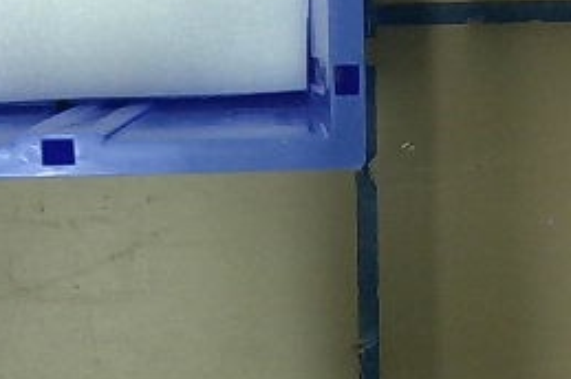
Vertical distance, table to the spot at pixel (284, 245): 0in
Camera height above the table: 19in
